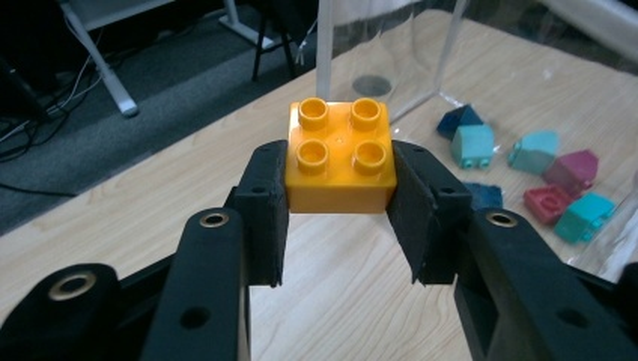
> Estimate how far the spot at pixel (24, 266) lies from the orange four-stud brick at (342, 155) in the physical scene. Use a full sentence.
The Euclidean distance from the orange four-stud brick at (342, 155) to the spot at pixel (24, 266) measures 34.0 centimetres.
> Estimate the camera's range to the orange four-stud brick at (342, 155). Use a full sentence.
The distance from the camera to the orange four-stud brick at (342, 155) is 10.5 centimetres.
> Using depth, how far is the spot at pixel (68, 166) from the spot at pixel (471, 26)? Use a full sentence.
The spot at pixel (68, 166) and the spot at pixel (471, 26) sit about 152.1 centimetres from each other.
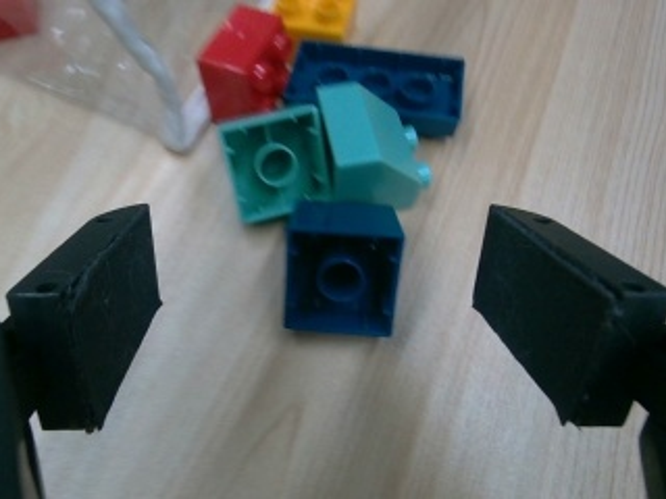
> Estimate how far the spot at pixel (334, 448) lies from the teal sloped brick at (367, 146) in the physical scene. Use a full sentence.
The Euclidean distance from the teal sloped brick at (367, 146) to the spot at pixel (334, 448) measures 8.7 centimetres.
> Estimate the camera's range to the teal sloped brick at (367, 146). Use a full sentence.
The distance from the camera to the teal sloped brick at (367, 146) is 13.5 centimetres.
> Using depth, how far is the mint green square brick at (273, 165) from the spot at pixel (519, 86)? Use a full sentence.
The mint green square brick at (273, 165) and the spot at pixel (519, 86) sit about 11.1 centimetres from each other.
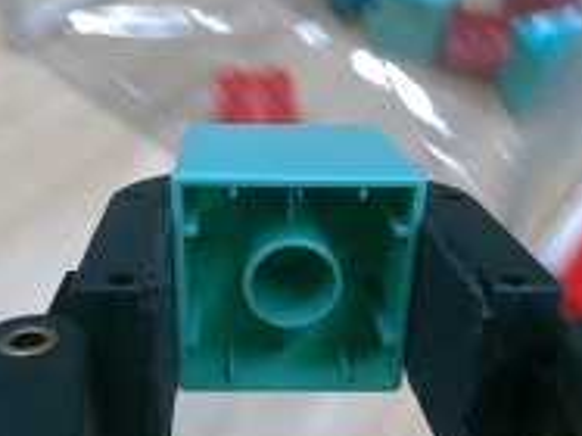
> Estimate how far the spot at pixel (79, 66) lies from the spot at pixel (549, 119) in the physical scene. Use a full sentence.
The Euclidean distance from the spot at pixel (549, 119) to the spot at pixel (79, 66) measures 22.1 centimetres.
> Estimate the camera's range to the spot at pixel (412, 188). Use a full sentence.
The distance from the camera to the spot at pixel (412, 188) is 10.1 centimetres.
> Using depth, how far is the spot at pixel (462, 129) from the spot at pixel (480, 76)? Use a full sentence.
The spot at pixel (462, 129) and the spot at pixel (480, 76) sit about 3.2 centimetres from each other.
